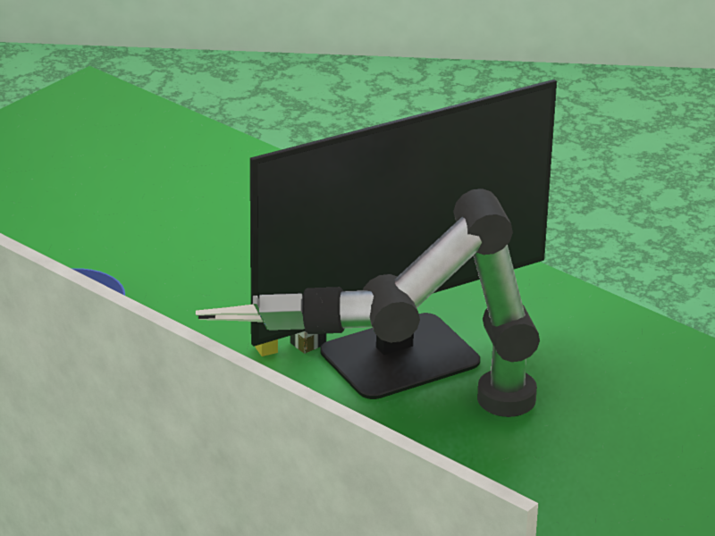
distant one of pixel (409,126), pixel (168,28)	pixel (168,28)
3D dist pixel (409,126) to the monitor located at (394,215)	15 cm
nearer of pixel (545,19) and pixel (517,272)	pixel (517,272)
the monitor located at (394,215) depth	369 cm
